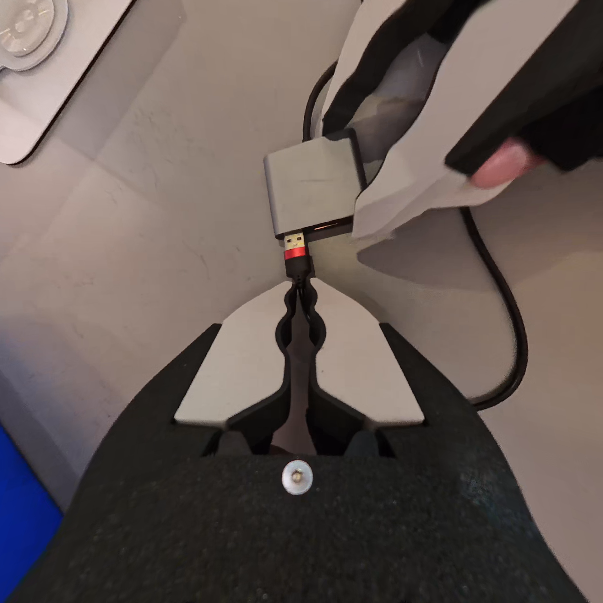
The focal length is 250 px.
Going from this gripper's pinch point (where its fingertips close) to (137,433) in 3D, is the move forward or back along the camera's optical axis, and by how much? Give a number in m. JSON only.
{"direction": "back", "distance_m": 0.083}

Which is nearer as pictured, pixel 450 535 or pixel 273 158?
pixel 450 535

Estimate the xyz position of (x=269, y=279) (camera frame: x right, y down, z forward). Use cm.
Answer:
(-2.0, -1.4, 16.0)

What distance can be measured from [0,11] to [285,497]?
0.480 m

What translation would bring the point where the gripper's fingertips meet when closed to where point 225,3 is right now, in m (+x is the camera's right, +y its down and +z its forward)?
(-0.056, -0.216, 0.049)

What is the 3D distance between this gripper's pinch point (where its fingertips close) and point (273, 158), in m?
0.080

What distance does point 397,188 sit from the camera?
97 mm

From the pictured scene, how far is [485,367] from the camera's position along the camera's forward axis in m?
0.126

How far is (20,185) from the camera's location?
22.5 cm

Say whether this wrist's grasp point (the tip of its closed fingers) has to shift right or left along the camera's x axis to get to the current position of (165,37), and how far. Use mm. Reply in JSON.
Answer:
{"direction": "left", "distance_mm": 108}

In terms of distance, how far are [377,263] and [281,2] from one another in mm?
202

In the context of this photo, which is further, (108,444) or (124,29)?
(124,29)

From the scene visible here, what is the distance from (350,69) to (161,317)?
0.178 meters

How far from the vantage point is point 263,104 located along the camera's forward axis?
0.175m

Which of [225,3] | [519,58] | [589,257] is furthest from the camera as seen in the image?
[225,3]

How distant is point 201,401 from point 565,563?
0.174 metres

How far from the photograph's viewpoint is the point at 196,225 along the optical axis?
0.580 feet

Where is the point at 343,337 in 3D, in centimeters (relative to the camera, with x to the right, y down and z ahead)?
(1.5, 1.2, 8.9)

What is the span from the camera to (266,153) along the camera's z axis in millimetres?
170

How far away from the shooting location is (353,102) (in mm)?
131

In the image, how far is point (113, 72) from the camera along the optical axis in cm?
21.3

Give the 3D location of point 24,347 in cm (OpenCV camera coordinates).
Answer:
(-22.1, 3.7, 20.2)

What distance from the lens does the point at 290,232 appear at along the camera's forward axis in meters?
0.147

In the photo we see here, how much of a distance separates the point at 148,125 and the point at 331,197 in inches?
6.54

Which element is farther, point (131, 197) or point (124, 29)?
point (124, 29)

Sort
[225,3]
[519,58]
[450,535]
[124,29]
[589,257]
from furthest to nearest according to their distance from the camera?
[124,29] → [225,3] → [589,257] → [519,58] → [450,535]
